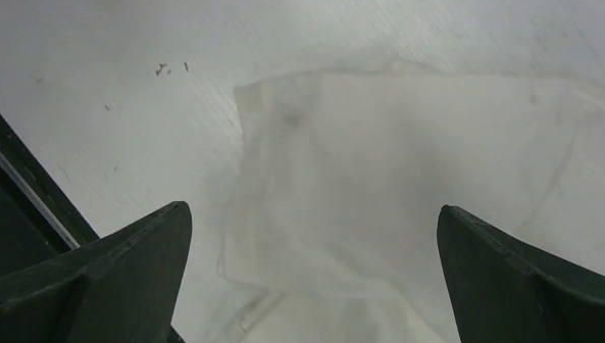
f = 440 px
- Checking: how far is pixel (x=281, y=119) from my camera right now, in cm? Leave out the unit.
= 25.8
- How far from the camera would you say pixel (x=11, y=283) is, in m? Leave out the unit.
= 0.083
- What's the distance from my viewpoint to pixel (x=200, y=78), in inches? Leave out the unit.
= 10.2
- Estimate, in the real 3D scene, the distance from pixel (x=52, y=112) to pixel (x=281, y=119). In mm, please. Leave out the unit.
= 143
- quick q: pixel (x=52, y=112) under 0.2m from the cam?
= Nope
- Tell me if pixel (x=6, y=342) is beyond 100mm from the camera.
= Nope
